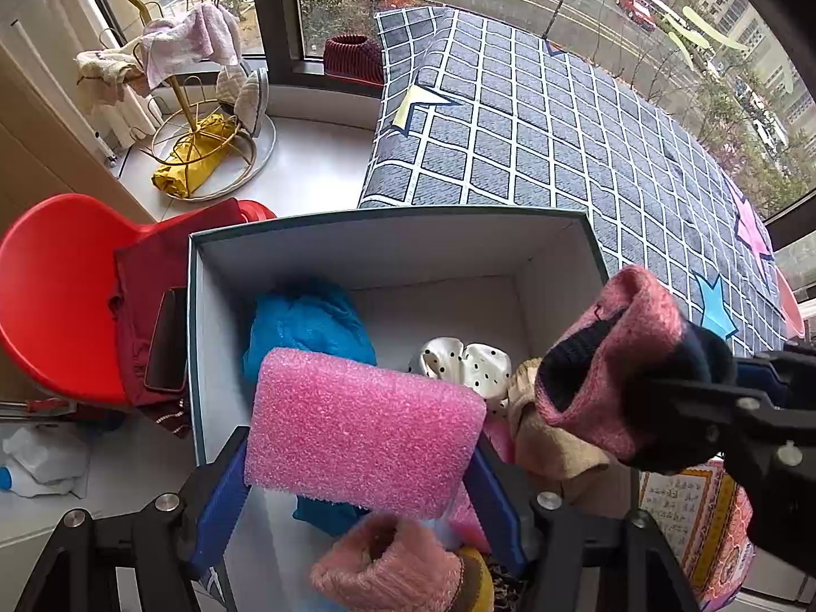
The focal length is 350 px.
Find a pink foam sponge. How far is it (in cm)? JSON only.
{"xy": [359, 427], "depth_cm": 9.6}
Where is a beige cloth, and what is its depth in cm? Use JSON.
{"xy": [552, 449], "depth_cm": 14.7}
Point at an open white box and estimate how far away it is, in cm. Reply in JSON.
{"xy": [382, 240], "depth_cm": 16.8}
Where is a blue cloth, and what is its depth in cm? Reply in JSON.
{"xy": [308, 319], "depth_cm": 18.0}
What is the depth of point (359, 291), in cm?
23.7
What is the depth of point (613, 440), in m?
0.09
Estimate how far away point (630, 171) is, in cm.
27.8
